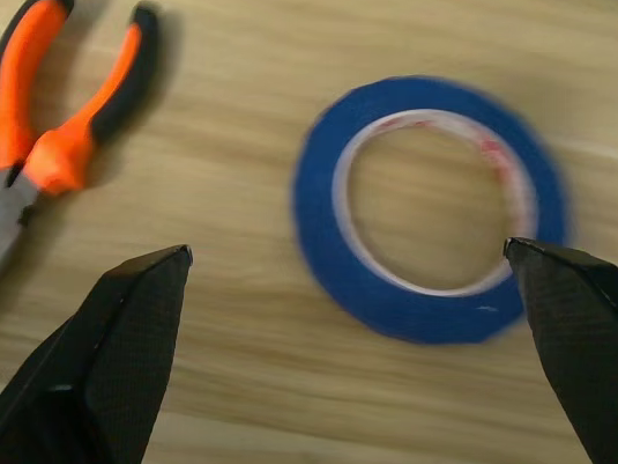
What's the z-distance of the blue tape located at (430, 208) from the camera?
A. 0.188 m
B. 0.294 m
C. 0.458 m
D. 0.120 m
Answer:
A
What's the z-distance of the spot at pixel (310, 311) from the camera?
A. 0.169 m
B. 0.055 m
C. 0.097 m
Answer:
A
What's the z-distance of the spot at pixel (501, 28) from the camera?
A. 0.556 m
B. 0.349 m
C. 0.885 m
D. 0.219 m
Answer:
D
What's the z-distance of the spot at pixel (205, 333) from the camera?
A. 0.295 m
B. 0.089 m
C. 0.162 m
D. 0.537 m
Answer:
C
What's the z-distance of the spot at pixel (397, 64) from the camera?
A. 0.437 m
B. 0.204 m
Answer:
B
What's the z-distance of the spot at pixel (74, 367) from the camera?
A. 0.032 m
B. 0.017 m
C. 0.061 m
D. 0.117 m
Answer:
C
